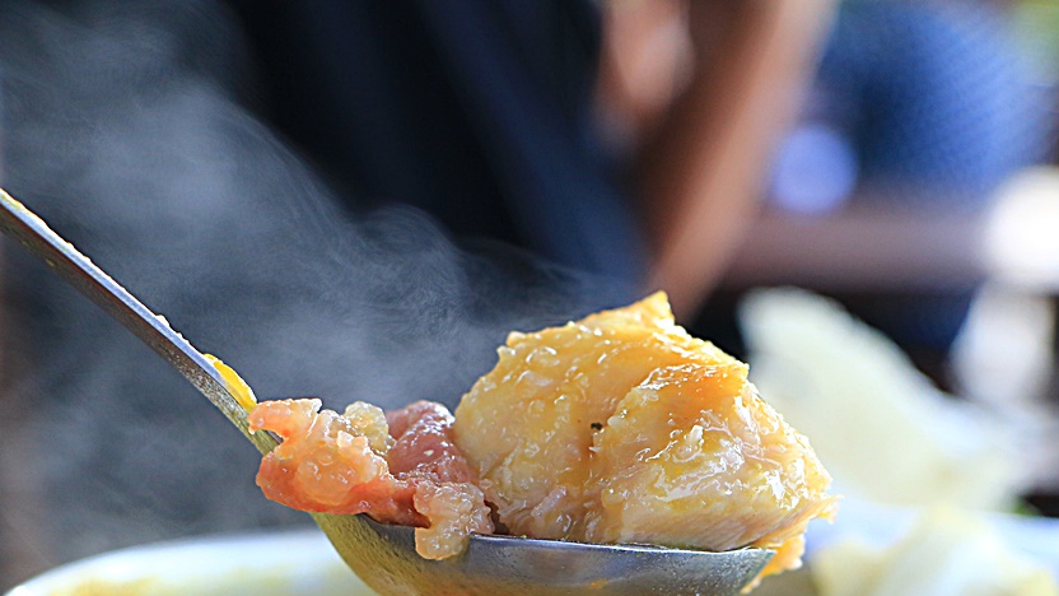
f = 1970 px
The object referred to as the food on ladle located at (565, 446) is roughly 10.0 cm long.
